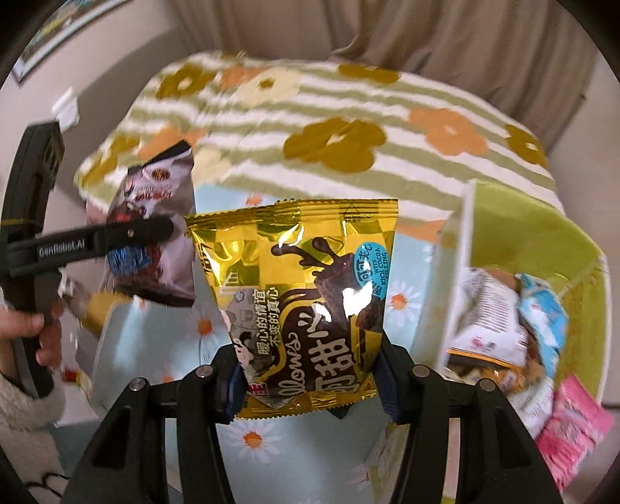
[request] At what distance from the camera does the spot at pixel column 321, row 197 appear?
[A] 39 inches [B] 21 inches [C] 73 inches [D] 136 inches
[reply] B
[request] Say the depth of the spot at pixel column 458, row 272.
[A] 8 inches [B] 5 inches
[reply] B
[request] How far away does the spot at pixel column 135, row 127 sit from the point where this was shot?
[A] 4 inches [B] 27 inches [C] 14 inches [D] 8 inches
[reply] B
